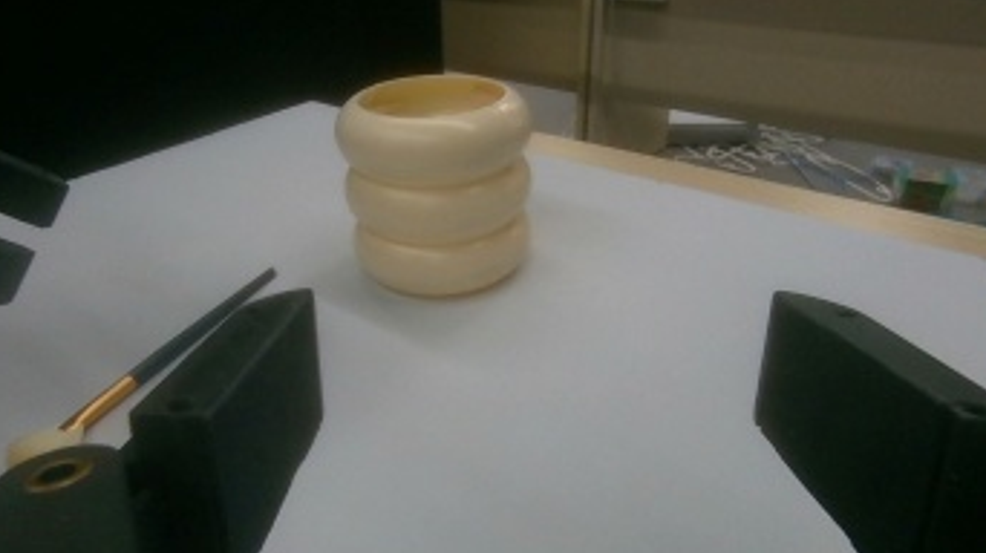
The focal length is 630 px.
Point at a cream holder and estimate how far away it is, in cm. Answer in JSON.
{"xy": [433, 131], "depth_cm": 29.2}
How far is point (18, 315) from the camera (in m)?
0.337
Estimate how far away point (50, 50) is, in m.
0.664
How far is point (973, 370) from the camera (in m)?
0.281
